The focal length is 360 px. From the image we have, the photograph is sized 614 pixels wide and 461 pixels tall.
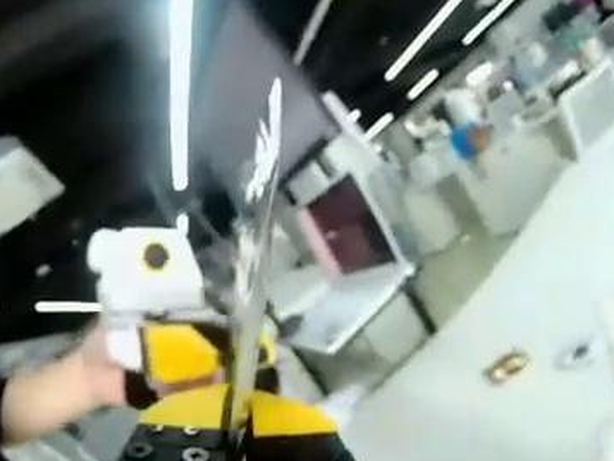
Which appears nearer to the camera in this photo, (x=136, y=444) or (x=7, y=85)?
(x=136, y=444)

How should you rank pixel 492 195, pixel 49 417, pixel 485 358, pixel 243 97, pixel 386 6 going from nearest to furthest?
pixel 49 417
pixel 485 358
pixel 243 97
pixel 492 195
pixel 386 6

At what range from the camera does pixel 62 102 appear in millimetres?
2127

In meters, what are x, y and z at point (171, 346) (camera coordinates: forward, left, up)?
(0.160, 0.063, -0.057)

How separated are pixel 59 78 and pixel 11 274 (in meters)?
2.898

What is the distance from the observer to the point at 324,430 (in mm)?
87

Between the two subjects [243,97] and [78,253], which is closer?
[243,97]

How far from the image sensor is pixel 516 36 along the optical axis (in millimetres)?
3381

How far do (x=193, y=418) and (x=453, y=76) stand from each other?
5.077 m

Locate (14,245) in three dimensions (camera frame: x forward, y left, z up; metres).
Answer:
(3.047, 3.165, -0.184)

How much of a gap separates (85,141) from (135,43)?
1.048 metres

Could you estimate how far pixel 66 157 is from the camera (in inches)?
103.59

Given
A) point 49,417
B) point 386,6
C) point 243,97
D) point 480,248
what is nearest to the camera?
point 49,417

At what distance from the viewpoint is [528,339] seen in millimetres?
459

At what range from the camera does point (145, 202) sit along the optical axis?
408.0 cm

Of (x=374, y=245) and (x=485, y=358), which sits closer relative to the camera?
(x=485, y=358)

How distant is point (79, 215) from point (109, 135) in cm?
125.7

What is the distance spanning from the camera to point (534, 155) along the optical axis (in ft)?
7.467

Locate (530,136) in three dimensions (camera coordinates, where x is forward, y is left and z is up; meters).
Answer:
(2.231, -1.655, 0.647)

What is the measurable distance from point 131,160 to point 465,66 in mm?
4218

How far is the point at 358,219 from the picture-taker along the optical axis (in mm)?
786

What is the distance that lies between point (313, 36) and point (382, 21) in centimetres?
95.1

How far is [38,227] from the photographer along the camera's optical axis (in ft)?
10.271
